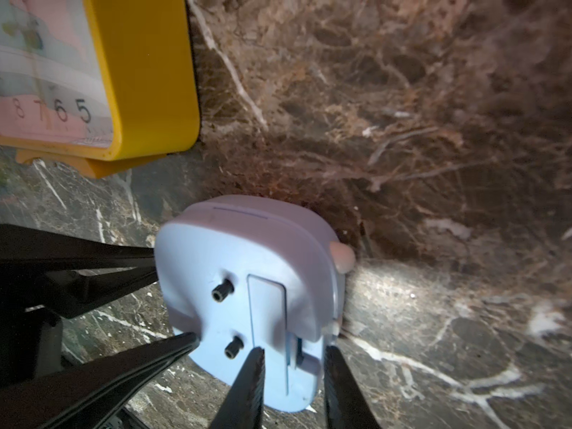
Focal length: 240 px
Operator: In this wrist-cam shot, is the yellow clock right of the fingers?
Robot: no
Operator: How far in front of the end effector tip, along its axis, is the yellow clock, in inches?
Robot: 2.7
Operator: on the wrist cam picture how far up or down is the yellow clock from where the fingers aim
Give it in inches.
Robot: up by 3.7
